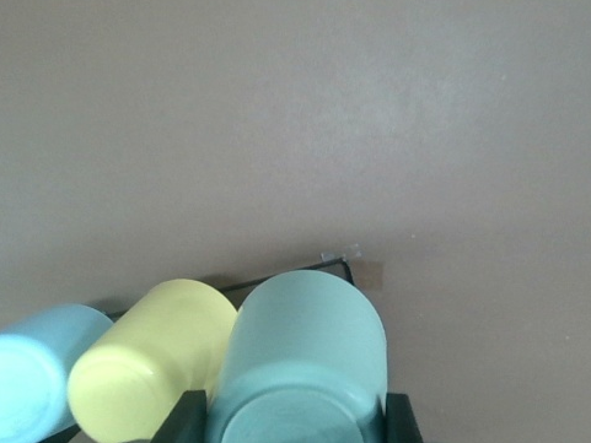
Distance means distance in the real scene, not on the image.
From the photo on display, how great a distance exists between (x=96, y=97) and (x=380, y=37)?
0.218 meters

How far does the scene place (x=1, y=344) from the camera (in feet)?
0.780

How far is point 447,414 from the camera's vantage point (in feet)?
1.235

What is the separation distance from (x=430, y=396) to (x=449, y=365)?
0.031 m

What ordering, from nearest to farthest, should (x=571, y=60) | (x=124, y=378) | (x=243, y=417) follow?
(x=243, y=417) < (x=124, y=378) < (x=571, y=60)

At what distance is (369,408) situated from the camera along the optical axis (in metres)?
0.141

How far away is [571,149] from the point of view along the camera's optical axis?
13.73 inches

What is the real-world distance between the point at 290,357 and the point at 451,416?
0.944 ft

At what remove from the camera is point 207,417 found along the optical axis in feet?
0.496

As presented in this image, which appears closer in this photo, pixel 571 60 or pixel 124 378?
pixel 124 378

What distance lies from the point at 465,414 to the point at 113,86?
38.0cm

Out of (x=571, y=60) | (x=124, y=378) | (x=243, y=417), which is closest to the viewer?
(x=243, y=417)

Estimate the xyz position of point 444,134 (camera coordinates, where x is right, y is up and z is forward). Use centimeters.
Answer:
(11.3, 6.6, 35.6)

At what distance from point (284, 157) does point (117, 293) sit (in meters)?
0.173

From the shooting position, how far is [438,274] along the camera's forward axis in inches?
14.41

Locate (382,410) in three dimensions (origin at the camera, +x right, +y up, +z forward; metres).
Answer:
(0.028, -0.060, 0.146)

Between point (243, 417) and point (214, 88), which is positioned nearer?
point (243, 417)

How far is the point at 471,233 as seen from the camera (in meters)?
0.361

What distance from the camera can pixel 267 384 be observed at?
14.3 centimetres

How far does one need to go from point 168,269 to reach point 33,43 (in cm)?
19.6

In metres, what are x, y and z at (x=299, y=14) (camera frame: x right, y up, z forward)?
(0.003, 0.152, 0.356)

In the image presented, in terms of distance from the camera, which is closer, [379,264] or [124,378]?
[124,378]

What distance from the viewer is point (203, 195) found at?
375mm
